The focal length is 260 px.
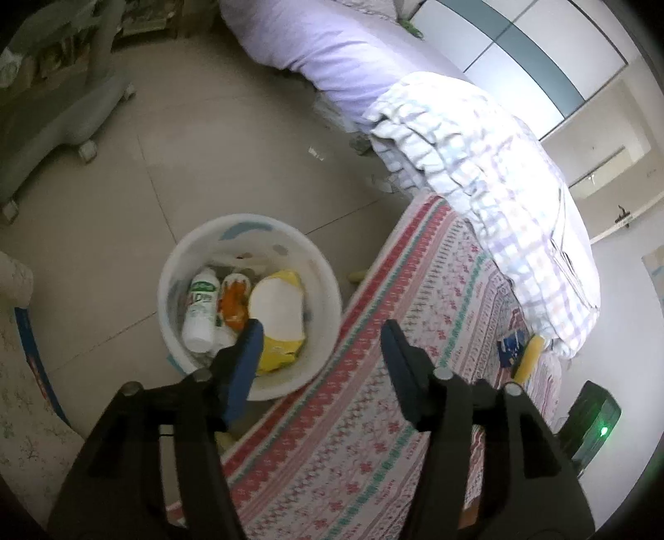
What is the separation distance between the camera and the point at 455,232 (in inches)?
15.74

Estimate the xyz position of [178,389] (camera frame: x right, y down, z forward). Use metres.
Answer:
(-0.049, 0.043, 0.069)

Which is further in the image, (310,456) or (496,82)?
(496,82)

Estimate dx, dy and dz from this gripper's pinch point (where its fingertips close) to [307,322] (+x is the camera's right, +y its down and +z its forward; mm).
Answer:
(-17, 40, 174)

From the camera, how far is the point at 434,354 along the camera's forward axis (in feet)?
0.957

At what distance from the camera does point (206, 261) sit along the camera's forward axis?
11.08 inches

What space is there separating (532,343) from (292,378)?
42.4 cm

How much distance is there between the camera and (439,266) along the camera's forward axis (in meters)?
0.354

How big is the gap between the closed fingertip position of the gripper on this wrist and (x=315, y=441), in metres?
0.147

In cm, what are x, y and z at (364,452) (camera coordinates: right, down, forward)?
(4.4, 19.9, 20.8)

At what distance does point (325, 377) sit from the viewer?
230 mm

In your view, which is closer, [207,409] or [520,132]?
[207,409]

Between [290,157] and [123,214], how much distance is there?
511mm

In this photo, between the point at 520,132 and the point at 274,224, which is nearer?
the point at 274,224

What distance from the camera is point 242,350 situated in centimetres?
9.0

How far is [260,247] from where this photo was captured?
30.4 cm

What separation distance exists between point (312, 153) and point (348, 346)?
697 mm

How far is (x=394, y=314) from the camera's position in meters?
0.285

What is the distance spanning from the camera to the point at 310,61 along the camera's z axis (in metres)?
0.555

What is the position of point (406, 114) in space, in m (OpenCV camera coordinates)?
(0.156, -0.270, 0.395)

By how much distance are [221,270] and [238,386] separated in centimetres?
25.4

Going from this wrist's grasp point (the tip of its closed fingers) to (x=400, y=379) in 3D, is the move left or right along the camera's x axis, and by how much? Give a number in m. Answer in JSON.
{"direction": "right", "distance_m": 0.029}

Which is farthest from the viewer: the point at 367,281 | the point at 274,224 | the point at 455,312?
the point at 455,312

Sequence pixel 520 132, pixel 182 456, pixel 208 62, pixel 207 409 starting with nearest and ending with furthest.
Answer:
pixel 182 456, pixel 207 409, pixel 520 132, pixel 208 62

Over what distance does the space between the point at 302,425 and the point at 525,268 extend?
1.453 feet

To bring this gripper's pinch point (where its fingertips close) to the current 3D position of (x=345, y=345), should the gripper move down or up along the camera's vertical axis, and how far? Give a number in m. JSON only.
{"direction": "down", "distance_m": 0.052}

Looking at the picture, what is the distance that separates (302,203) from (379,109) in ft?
1.119
